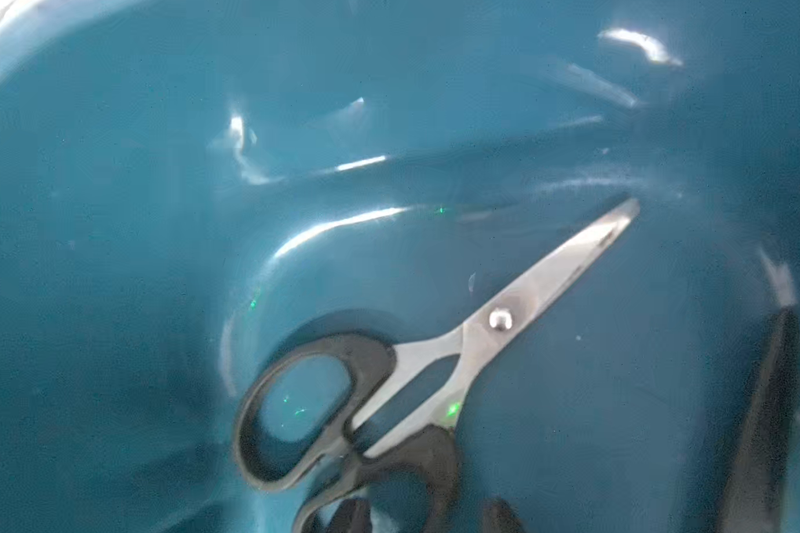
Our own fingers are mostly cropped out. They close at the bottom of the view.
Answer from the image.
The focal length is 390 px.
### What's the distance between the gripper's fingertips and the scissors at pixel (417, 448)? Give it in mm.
Around 18 mm, I'd say.

